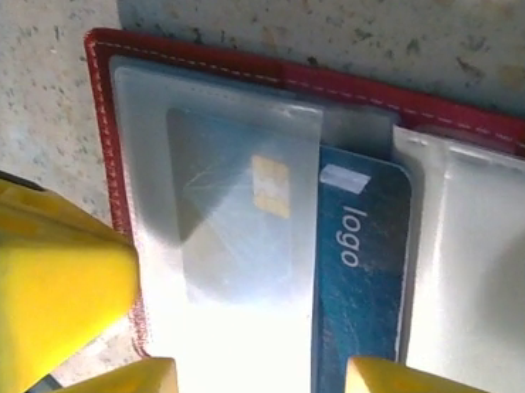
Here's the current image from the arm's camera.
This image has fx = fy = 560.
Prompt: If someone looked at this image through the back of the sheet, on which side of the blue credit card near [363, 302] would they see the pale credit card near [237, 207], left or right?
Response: Right

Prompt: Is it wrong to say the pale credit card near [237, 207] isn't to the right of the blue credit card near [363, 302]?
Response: No

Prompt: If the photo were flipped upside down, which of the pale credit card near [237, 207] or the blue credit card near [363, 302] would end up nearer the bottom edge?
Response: The pale credit card

